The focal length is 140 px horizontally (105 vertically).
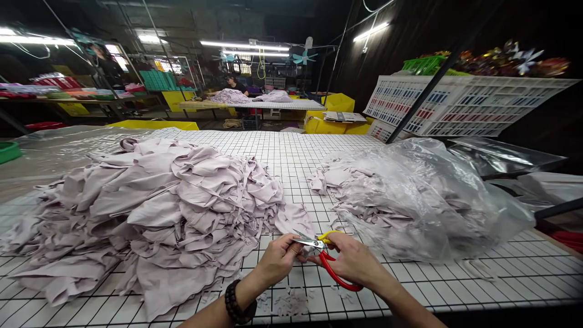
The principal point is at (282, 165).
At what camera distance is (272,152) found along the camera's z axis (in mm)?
919

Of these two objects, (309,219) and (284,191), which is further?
(284,191)

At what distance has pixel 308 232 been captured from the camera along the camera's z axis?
0.444m

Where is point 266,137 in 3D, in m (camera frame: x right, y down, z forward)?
(-0.125, -0.288, 1.127)

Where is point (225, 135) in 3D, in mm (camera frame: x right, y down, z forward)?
(-449, -315, 1131)

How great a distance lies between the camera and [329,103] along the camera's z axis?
2308 mm

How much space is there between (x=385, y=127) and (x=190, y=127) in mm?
1851

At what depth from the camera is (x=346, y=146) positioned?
1.072 m

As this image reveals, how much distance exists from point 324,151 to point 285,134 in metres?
0.413

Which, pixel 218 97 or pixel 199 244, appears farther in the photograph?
pixel 218 97

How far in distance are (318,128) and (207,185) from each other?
1.784 m

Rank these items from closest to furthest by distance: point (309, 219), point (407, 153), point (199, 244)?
point (199, 244)
point (309, 219)
point (407, 153)

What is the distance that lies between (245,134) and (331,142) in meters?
0.693

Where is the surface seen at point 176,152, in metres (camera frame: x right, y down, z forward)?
(-0.326, -0.050, 0.442)

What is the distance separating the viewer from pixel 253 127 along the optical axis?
2.693 metres

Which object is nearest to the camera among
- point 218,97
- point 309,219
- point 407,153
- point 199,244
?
point 199,244

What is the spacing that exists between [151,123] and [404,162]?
80.78 inches

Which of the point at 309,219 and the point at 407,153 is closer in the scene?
the point at 309,219

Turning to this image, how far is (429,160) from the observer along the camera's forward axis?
52.1 centimetres

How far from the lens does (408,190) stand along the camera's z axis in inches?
16.09

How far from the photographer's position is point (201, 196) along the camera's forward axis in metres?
0.355

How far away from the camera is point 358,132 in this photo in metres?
1.790

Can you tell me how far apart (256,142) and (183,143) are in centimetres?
54.0
